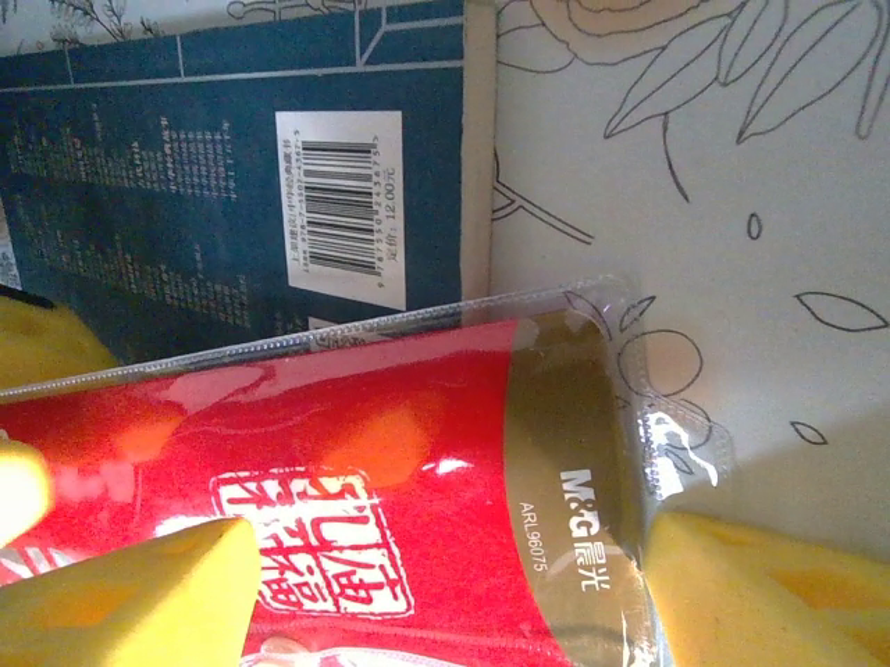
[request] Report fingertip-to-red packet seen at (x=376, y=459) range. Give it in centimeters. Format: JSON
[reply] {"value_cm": 2.0}
